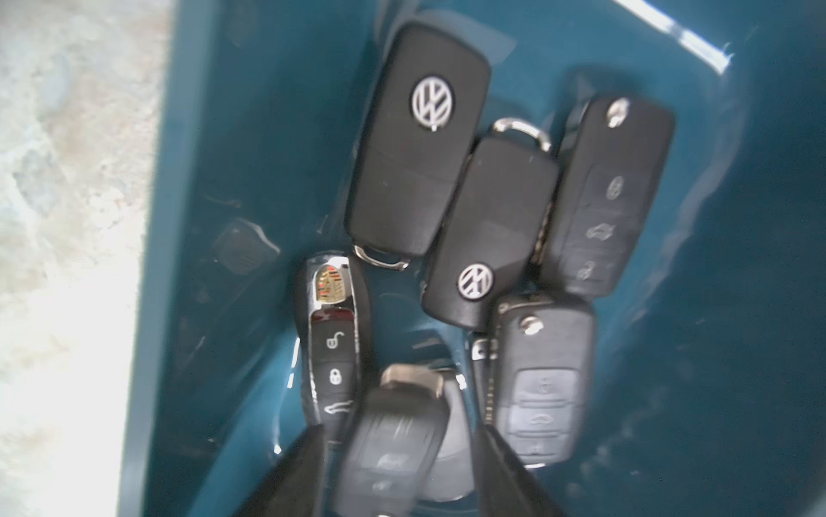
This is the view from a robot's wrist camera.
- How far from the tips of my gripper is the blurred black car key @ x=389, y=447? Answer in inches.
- 0.2 in
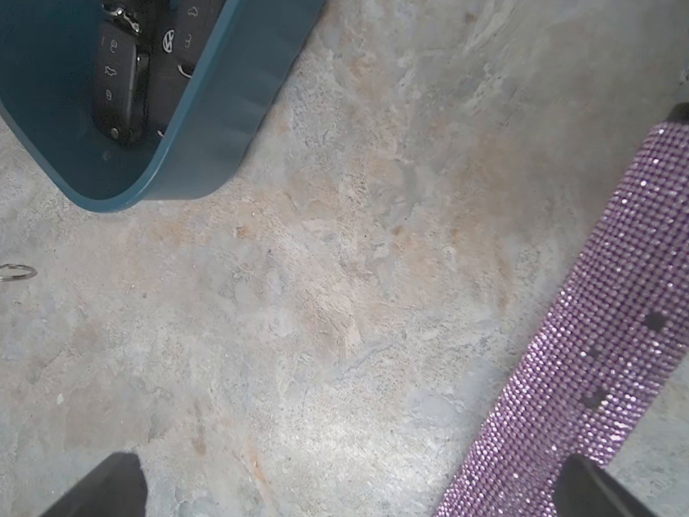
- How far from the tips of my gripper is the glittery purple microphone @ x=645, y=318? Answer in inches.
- 3.9 in
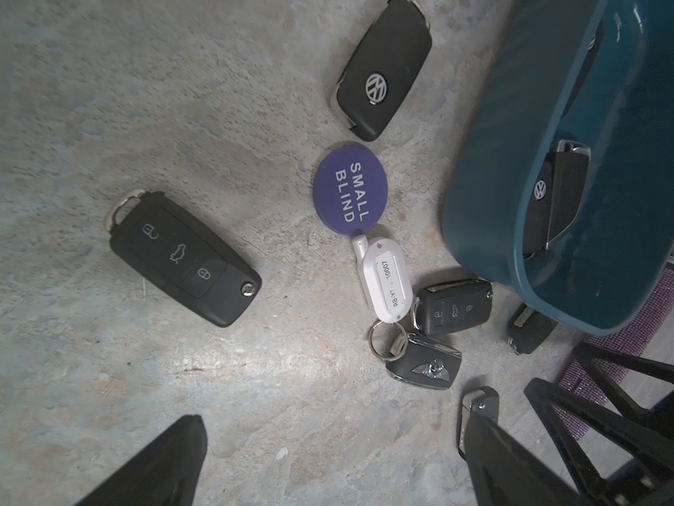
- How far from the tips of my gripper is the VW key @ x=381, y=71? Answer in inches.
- 6.0 in
